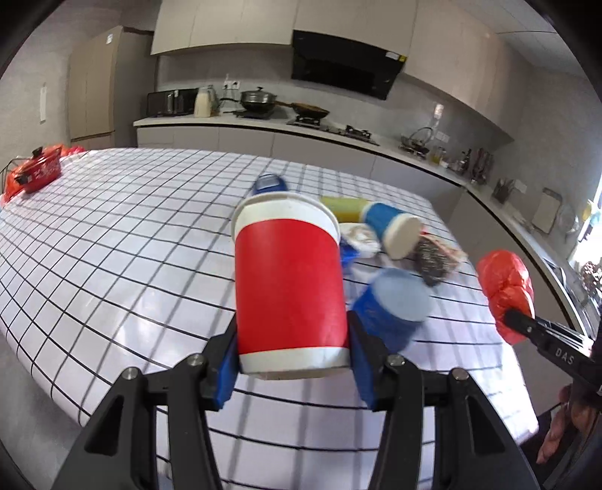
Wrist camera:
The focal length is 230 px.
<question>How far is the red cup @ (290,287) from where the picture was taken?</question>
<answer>I'd estimate 8.4 centimeters.</answer>
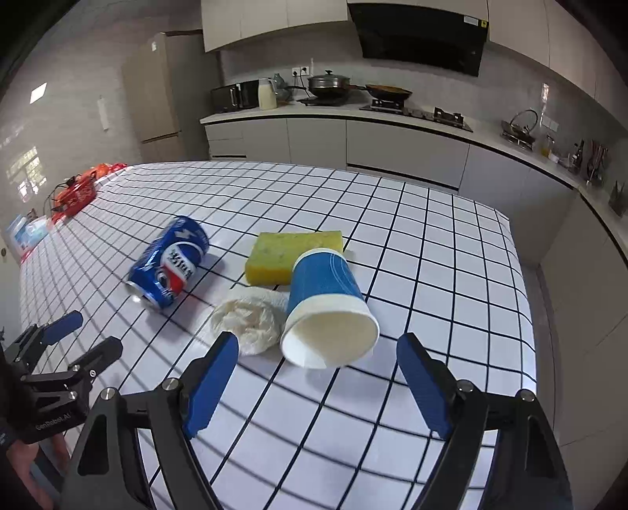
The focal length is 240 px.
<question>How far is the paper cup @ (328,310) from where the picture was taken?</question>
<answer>I'd estimate 14.2 centimeters.</answer>
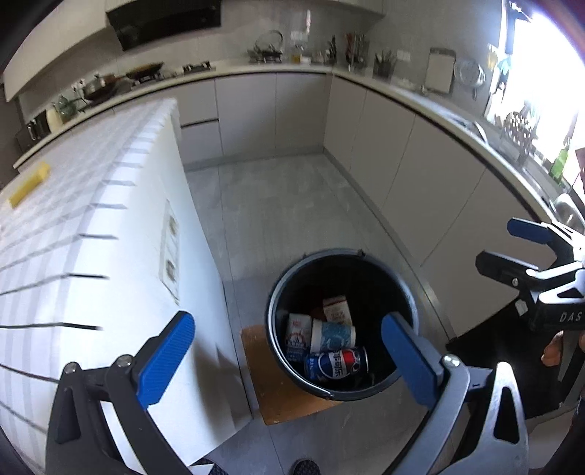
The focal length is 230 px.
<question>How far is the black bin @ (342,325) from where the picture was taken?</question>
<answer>I'd estimate 40.6 centimeters.</answer>
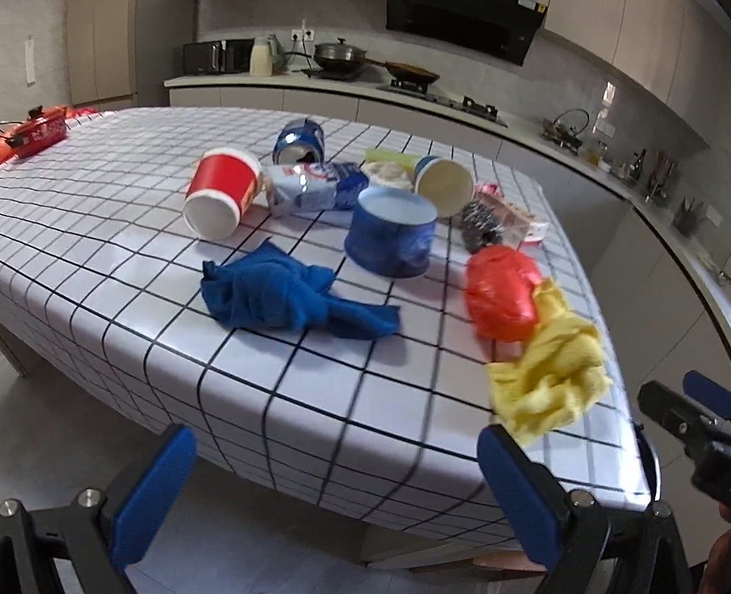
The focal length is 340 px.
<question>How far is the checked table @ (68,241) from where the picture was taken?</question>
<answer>I'd estimate 23.4 centimeters.</answer>
